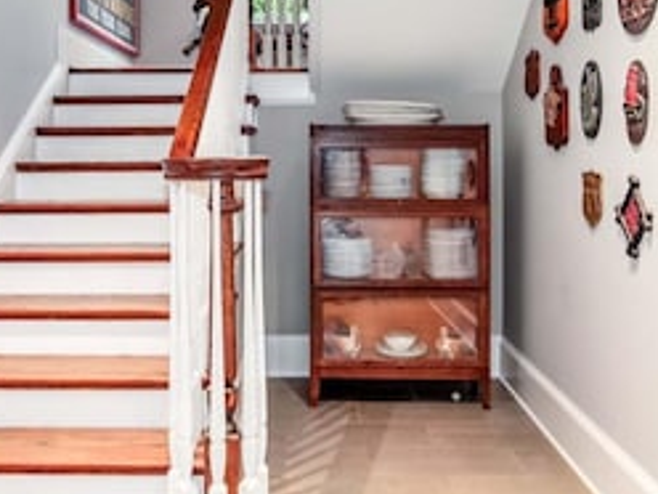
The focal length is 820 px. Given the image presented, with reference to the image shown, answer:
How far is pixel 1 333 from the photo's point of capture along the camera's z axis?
114 inches

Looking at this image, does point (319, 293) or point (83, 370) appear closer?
point (83, 370)

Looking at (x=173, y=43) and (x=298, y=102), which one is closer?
(x=298, y=102)

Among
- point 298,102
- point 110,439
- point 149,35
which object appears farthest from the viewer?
point 149,35

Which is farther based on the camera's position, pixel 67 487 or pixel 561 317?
pixel 561 317

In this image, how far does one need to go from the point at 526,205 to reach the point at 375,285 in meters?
0.83

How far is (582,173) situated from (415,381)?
1426 mm

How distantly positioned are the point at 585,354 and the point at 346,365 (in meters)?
1.19

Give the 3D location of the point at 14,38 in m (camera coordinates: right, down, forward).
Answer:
(-1.45, -0.96, 3.65)

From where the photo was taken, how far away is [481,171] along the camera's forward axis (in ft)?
12.7

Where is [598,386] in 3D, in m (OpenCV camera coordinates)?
(0.93, 0.47, 2.95)

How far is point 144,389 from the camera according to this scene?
8.49 ft

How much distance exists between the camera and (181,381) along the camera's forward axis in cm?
207

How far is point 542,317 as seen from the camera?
3.70 m

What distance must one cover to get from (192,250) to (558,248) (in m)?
1.89

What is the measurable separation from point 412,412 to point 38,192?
6.44ft

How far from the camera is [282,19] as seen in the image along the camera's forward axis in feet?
15.8

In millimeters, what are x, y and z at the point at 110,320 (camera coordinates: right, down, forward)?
(-755, 244, 2828)

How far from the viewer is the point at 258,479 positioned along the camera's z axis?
215 cm

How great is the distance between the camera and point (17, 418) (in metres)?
2.61

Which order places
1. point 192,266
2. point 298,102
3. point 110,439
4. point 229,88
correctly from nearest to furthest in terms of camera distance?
point 192,266 → point 110,439 → point 229,88 → point 298,102

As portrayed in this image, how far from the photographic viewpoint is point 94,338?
9.43ft

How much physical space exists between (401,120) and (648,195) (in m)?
1.68
